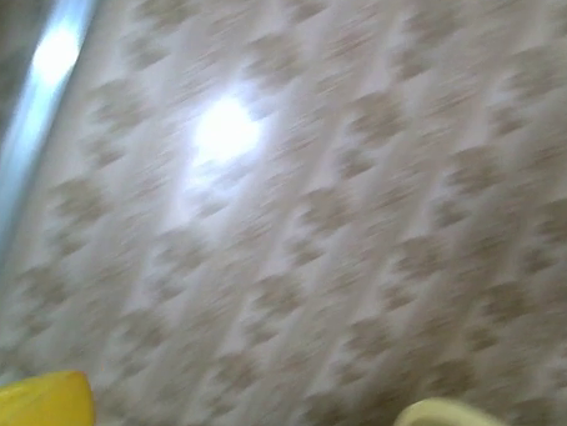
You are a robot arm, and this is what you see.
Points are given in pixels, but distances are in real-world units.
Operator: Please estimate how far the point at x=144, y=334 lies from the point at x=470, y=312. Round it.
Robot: roughly 45 cm
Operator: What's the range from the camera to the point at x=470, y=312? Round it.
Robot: It's about 65 cm away.
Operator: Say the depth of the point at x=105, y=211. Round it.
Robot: Roughly 65 cm from the viewpoint.
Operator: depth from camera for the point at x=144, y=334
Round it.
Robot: 69 cm, roughly.
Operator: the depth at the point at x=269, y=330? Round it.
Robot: It's about 68 cm away.
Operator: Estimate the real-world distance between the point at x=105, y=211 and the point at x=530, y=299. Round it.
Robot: Estimated: 58 cm.
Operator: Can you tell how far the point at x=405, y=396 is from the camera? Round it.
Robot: Around 69 cm.
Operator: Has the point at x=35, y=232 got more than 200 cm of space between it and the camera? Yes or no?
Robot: No.
